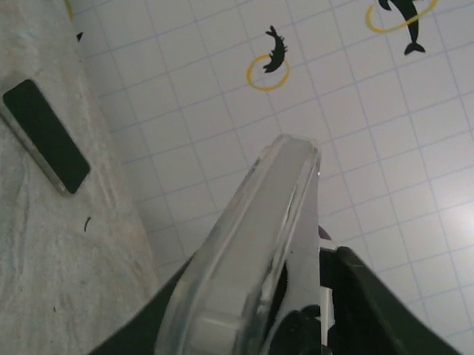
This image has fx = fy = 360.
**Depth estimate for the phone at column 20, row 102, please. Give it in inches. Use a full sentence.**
Relative to the camera, the phone at column 20, row 102 sits at a depth of 16.3 inches.

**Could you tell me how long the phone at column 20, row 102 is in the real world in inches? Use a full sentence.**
In real life, the phone at column 20, row 102 is about 6.0 inches long.

